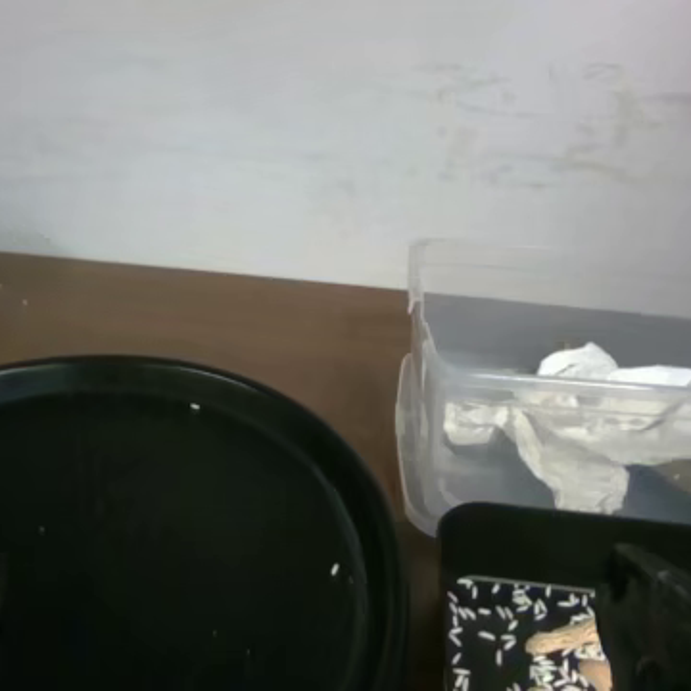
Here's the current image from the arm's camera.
How far the fingers are from the round tray located at <173, 501>? Report lengths in millimeters. -> 267mm.
